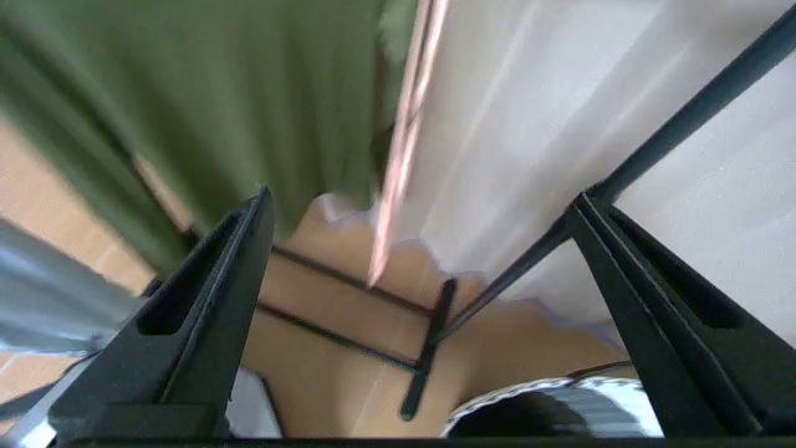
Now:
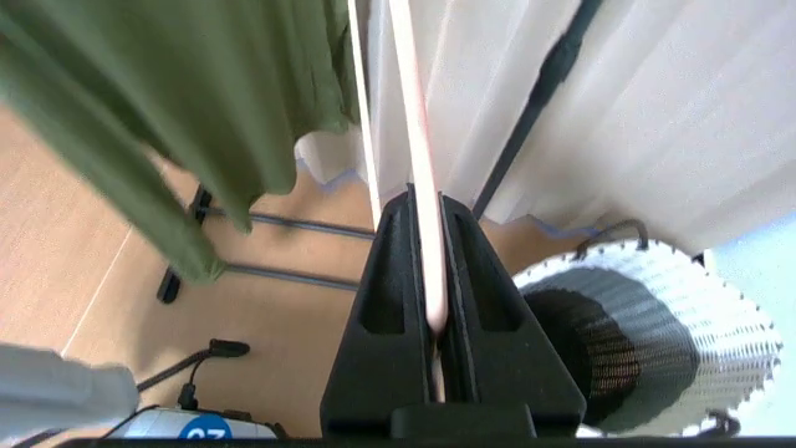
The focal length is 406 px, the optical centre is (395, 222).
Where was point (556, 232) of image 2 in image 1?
[561, 321]
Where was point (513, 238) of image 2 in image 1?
[514, 317]
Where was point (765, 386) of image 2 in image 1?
out of view
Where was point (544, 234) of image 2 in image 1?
[548, 321]
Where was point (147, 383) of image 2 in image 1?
hidden
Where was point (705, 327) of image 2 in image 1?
out of view
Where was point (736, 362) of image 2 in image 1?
out of view
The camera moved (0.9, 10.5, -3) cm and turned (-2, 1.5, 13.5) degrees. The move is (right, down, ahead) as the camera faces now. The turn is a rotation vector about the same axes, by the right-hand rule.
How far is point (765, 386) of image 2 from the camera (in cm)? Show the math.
Match in image 1: out of view, so can't triangulate
Depth by eye ≈ 62.6 cm
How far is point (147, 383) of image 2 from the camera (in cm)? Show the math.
Match in image 1: hidden, so can't triangulate
Depth by eye ≈ 95.5 cm
